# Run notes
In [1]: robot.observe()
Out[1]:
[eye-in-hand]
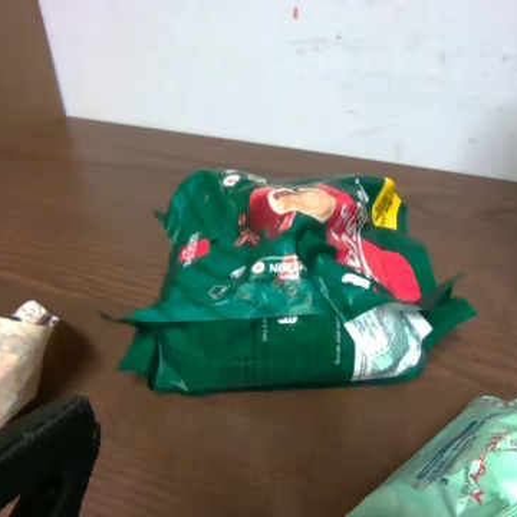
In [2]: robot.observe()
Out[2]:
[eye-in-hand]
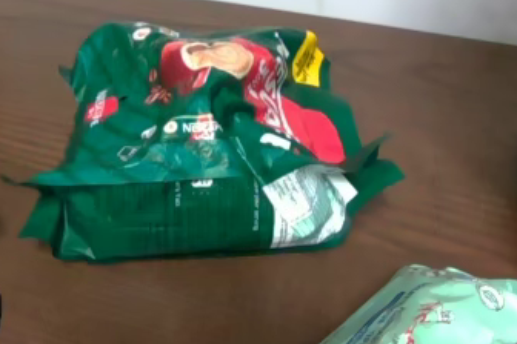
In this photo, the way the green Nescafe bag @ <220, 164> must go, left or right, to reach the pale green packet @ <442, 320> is right.
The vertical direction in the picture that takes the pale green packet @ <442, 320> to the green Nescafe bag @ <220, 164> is up.
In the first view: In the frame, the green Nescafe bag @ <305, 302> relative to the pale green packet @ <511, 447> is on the left.
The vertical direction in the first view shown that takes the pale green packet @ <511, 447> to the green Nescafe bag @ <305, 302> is up.
